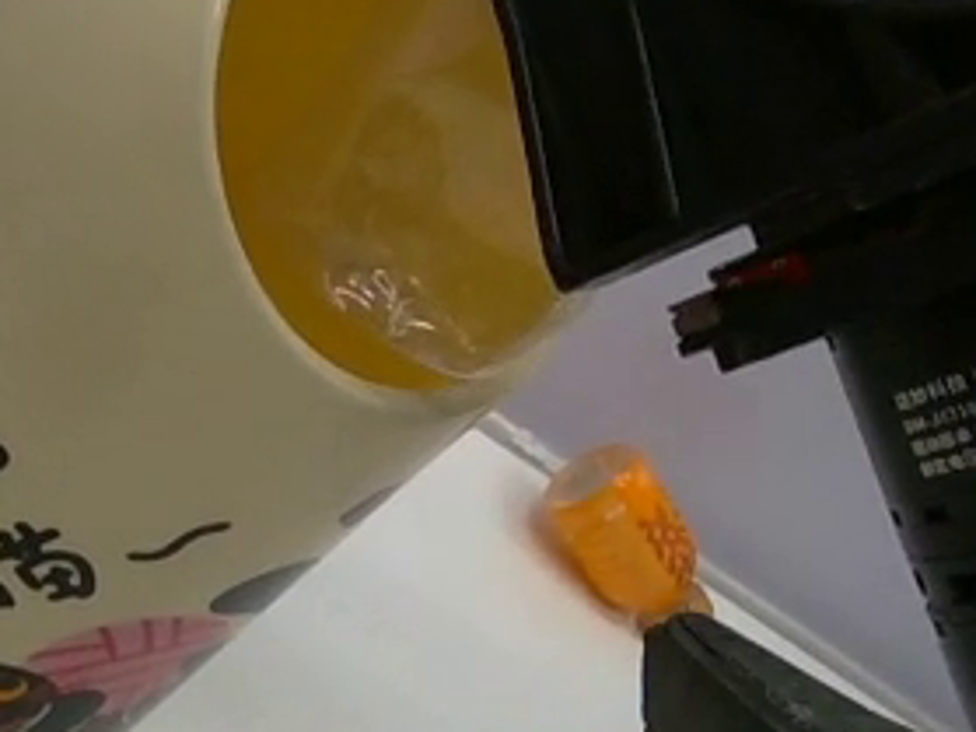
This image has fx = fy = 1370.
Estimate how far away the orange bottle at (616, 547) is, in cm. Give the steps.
Actual span ≈ 7.4 cm
Opposite edges: (570, 576), (681, 509)
Apparent span = sqrt((681 - 570)^2 + (576 - 509)^2) = 130 px
Distance = focal length * actual span / apparent span = 1370 * 7.4 / 130 = 78.0 cm
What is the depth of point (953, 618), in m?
0.247
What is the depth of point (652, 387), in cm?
84.7
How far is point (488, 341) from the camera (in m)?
0.358
